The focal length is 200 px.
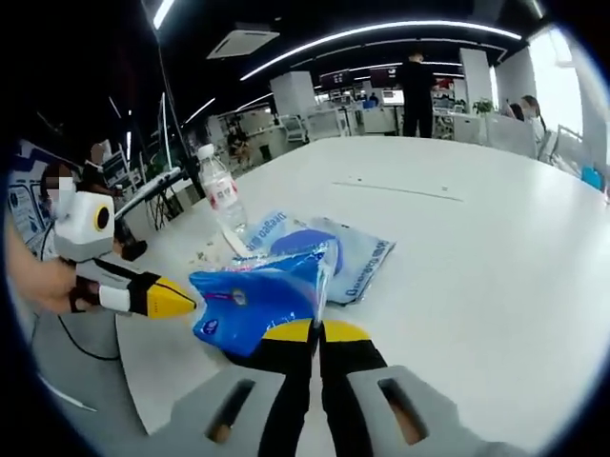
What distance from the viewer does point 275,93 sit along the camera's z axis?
182.61 inches

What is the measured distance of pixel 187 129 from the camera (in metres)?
4.400

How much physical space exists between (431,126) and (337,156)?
215.5 centimetres

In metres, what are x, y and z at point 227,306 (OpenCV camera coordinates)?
(-0.074, 0.064, 0.151)

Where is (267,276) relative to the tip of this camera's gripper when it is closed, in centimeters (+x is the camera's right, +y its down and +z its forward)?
(-4.5, -2.3, 1.2)

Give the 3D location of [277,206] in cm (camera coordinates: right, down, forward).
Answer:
(-7.9, -5.6, 43.5)

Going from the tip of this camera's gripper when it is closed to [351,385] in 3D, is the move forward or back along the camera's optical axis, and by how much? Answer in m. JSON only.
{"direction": "back", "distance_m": 0.079}

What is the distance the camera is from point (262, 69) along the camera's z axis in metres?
3.837

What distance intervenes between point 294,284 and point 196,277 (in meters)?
0.096

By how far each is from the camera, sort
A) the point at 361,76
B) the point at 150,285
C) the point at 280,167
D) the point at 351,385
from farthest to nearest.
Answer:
the point at 361,76 > the point at 280,167 > the point at 150,285 > the point at 351,385

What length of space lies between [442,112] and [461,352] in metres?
3.285

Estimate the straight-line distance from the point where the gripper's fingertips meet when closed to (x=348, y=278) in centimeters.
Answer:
9.4

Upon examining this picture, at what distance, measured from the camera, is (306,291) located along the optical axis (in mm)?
130

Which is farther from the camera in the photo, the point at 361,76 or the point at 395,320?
the point at 361,76

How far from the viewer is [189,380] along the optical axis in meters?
0.140

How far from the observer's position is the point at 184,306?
0.147 metres

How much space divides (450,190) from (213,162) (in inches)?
18.05

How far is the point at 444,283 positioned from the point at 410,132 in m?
2.619

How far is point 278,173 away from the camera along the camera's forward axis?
652 millimetres

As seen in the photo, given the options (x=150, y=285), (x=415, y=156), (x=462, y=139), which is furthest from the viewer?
(x=462, y=139)

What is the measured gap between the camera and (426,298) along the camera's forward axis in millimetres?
178

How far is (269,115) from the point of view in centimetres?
480.2

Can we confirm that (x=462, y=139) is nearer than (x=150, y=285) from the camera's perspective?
No

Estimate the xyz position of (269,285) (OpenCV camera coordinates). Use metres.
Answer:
(-0.032, 0.039, 0.141)

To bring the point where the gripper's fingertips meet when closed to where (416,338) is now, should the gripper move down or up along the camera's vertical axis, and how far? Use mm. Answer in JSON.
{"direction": "down", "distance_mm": 42}

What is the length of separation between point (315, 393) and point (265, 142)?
16.126 feet

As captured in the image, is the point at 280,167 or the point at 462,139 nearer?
the point at 280,167
